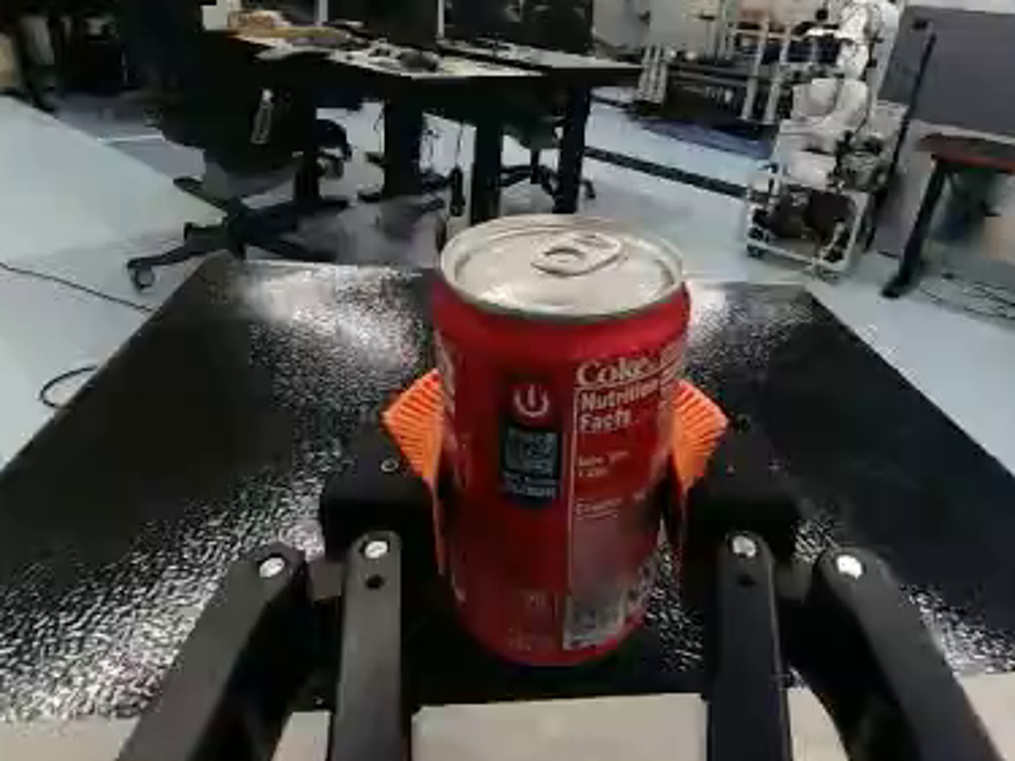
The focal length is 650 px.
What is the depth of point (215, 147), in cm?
194.8
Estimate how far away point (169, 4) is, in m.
1.70
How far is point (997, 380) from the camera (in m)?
2.18
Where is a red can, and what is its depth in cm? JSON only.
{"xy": [558, 307], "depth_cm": 13.3}
